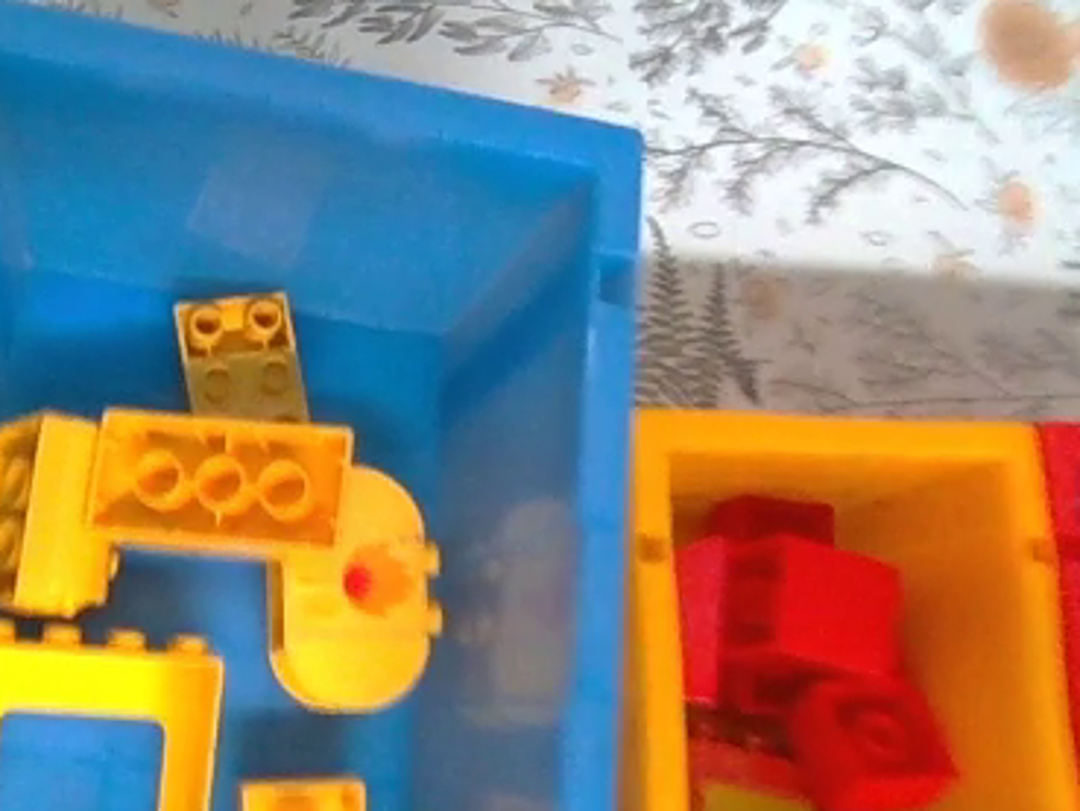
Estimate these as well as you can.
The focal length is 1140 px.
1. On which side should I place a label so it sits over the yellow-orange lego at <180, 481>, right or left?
left
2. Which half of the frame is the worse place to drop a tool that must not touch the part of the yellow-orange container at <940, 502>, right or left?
right
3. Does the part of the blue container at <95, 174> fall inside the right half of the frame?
no
